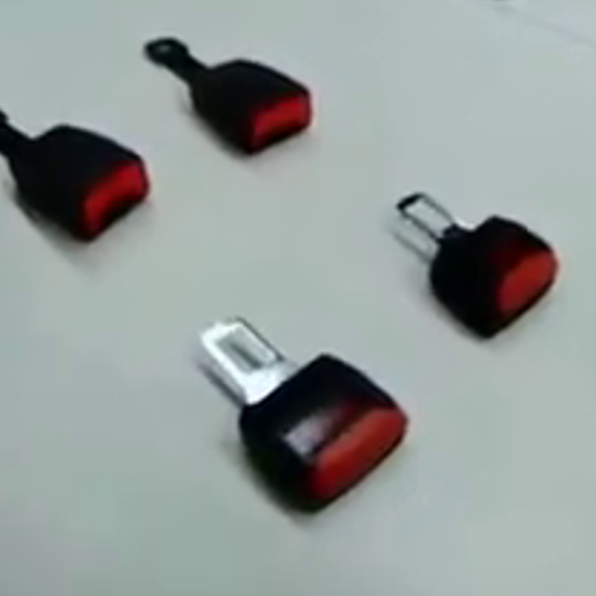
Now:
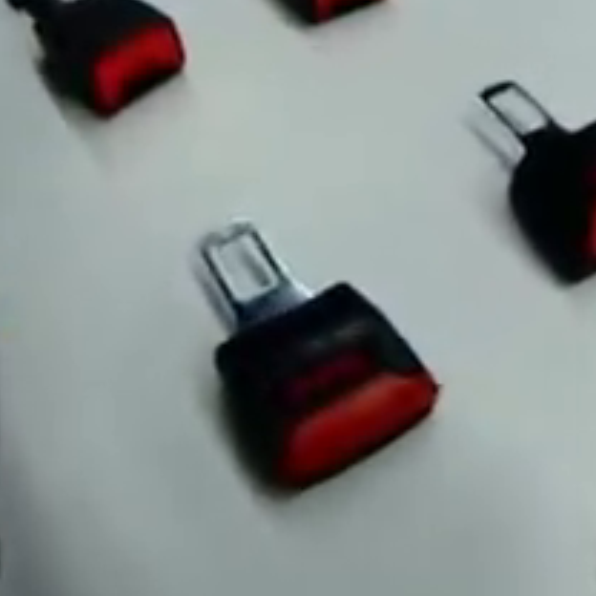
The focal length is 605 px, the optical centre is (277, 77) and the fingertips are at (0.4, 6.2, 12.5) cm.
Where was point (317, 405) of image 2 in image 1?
[326, 441]
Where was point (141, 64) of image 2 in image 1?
[117, 195]
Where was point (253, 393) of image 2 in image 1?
[272, 442]
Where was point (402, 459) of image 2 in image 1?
[388, 479]
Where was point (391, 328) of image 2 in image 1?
[367, 380]
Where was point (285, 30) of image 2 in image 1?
[224, 158]
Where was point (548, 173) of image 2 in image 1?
[458, 261]
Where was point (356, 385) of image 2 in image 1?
[353, 421]
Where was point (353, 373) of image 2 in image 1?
[349, 414]
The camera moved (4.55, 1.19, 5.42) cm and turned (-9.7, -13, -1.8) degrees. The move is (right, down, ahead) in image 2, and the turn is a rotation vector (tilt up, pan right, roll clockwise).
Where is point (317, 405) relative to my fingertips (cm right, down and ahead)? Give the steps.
In image 1: (326, 441)
Lens distortion: significant, but it mostly cancels in the depth
Without the rotation = (326, 441) rotated by (9.7, 13, 1.8) degrees = (450, 328)
Disparity in x = 450 - 317 = 133 px
Pixels from centre = 450 - 277 = 173 px
Depth = (focal length * move right - pixels from centre * move ahead) / disparity = (605 * 4.55 - 173 * 5.42) / 133 = (2752.75 - 937.66) / 133 = 1815.09 / 133 = 13.6 cm
Right of the camera: about 1.0 cm
Down from the camera: about 8.3 cm
From the fingertips = (right, down, depth) - fingertips = (1.0, 8.3, 13.6) - (0.4, 6.2, 12.5) = (0.6, 2.1, 1.1) cm
Would closing now pinch that exact spot? no
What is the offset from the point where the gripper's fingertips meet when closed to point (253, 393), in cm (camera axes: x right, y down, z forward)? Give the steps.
In image 1: (272, 442)
Lens distortion: significant, but it mostly cancels in the depth
Without the rotation = (272, 442) rotated by (9.7, 13, 1.8) degrees = (397, 322)
Disparity in x = 397 - 253 = 144 px
Pixels from centre = 397 - 277 = 120 px
Depth = (focal length * move right - pixels from centre * move ahead) / disparity = (605 * 4.55 - 120 * 5.42) / 144 = (2752.75 - 650.4) / 144 = 2102.35 / 144 = 14.6 cm
Right of the camera: about -0.6 cm
Down from the camera: about 8.5 cm
From the fingertips = (right, down, depth) - fingertips = (-0.6, 8.5, 14.6) - (0.4, 6.2, 12.5) = (-1.0, 2.3, 2.1) cm
Would closing now pinch that exact spot? no
